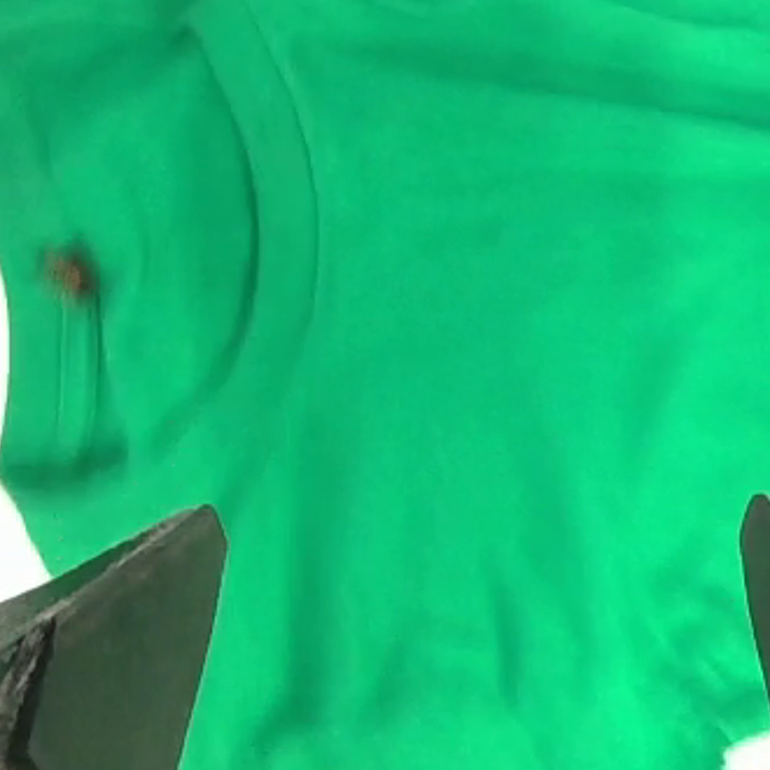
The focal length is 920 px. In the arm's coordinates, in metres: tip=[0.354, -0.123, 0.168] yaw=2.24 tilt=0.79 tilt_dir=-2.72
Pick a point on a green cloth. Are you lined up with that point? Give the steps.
Green cloth: pixel (533, 206)
Going straight down, the gripper lands at: (366, 418)
Gap right in the image: about 0.057 m
Gap up in the image: about 0.069 m
Image right, in the arm's axes = (cos(yaw), sin(yaw)) = (cos(2.24), sin(2.24)) = (-0.620, 0.784)
Image up, in the arm's axes = (-sin(yaw), cos(yaw)) = (-0.784, -0.620)
Move = gap right * image right + gap up * image up = 0.057 * (-0.620, 0.784) + 0.069 * (-0.784, -0.620) = (-0.089, 0.002) m
New position = tip + move = (0.354, -0.123) + (-0.089, 0.002) = (0.265, -0.121) m
Length of the move = sqrt((-0.089)^2 + 0.002^2) = 0.089 m
Lined up (within 0.02 m)? 0.089 >= 0.02, so no
